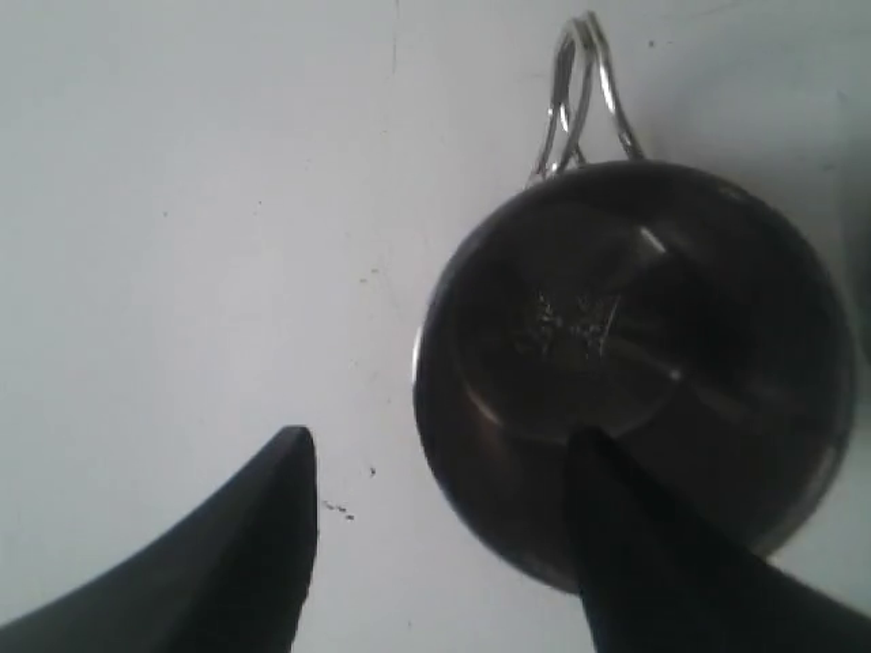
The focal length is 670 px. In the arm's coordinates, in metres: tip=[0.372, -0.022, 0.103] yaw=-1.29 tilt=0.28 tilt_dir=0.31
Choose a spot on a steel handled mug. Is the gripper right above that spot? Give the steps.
Steel handled mug: pixel (655, 313)
Going straight down, the gripper lands at: (440, 372)
Gap right in the image ≈ 0.061 m
Gap up in the image ≈ 0.021 m
Image right, in the arm's axes = (cos(yaw), sin(yaw)) = (cos(-1.29), sin(-1.29)) = (0.277, -0.961)
Image up, in the arm's axes = (-sin(yaw), cos(yaw)) = (0.961, 0.277)
Move = gap right × image right + gap up × image up = 0.061 × (0.277, -0.961) + 0.021 × (0.961, 0.277) = (0.037, -0.053) m
Target = tip + move = (0.372, -0.022) + (0.037, -0.053) = (0.409, -0.075) m
Length of the move = √(0.037² + (-0.053)²) = 0.065 m
Lined up (within 0.02 m)? 0.065 ≥ 0.02, so no
